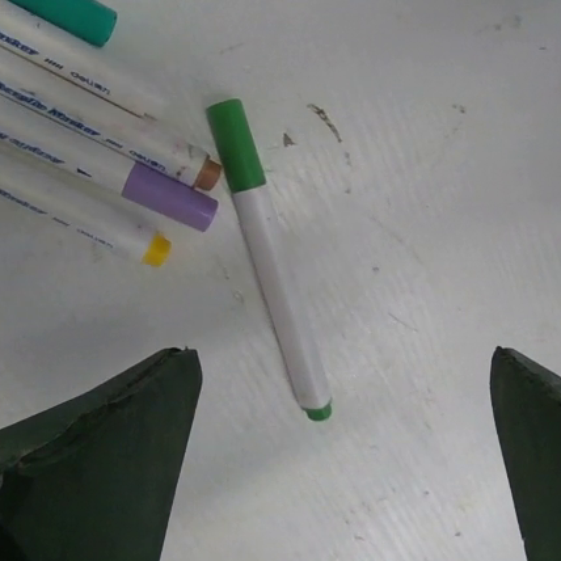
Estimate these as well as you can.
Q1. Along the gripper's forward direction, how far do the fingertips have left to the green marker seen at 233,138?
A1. 0.084 metres

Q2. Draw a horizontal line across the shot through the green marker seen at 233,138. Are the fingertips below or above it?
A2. below

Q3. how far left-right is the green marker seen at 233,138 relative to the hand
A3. 0.038 metres to the left

